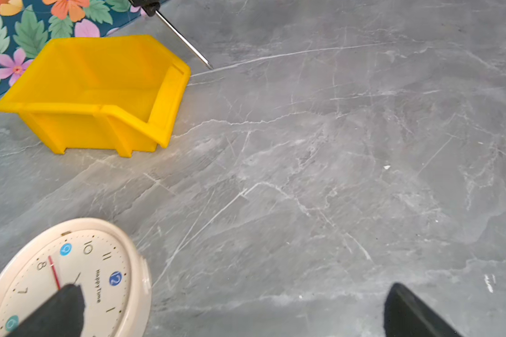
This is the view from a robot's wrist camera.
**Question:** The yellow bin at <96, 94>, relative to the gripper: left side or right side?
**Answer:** left

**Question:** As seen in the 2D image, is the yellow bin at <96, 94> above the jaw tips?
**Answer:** yes

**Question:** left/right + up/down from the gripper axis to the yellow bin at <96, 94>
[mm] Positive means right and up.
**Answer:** (-203, -76)

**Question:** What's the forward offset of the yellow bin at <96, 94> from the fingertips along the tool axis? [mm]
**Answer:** 362

